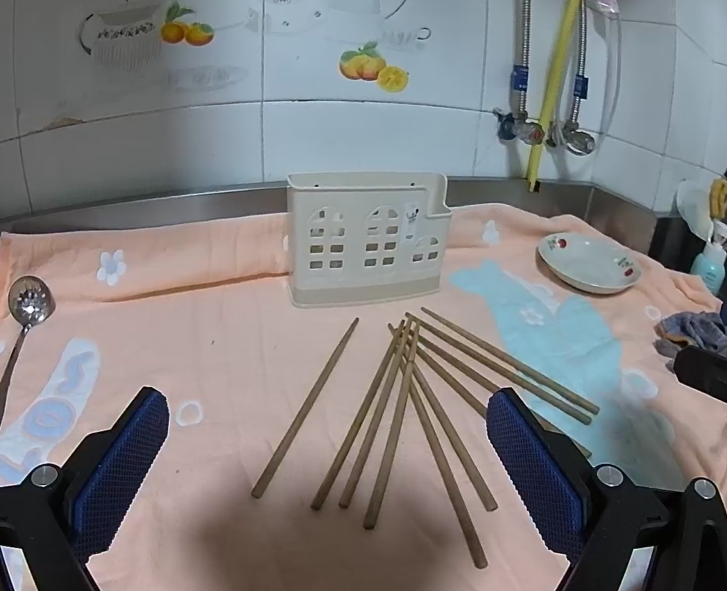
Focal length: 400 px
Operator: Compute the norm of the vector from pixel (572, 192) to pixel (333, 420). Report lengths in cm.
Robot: approx. 63.1 centimetres
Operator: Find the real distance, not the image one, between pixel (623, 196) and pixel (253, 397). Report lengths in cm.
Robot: approx. 74.1 centimetres
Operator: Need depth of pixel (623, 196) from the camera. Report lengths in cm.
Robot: approx. 64.0 centimetres
